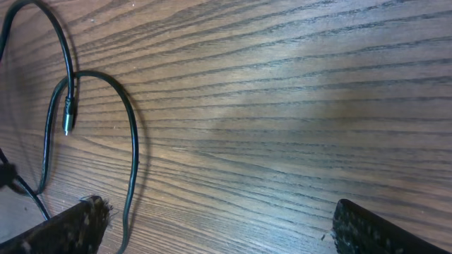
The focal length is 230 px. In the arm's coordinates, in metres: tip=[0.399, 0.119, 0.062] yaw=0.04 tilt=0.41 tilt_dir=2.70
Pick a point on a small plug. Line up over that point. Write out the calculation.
Small plug: at (69, 106)
Spot straight below the gripper: (261, 153)
Error right in the image ≈ -0.187 m
Error up in the image ≈ 0.022 m
Image right, in the arm's axes = (cos(yaw), sin(yaw)) = (cos(0.04), sin(0.04)) = (0.999, 0.040)
Image up, in the arm's axes = (-sin(yaw), cos(yaw)) = (-0.040, 0.999)
Move = error right × image right + error up × image up = -0.187 × (0.999, 0.040) + 0.022 × (-0.040, 0.999) = (-0.188, 0.014) m
Goal = tip + move = (0.399, 0.119) + (-0.188, 0.014) = (0.211, 0.133) m
Length of the move = √((-0.188)² + 0.014²) = 0.189 m
Lined up before moving (within 0.02 m)? 0.189 ≥ 0.02, so no
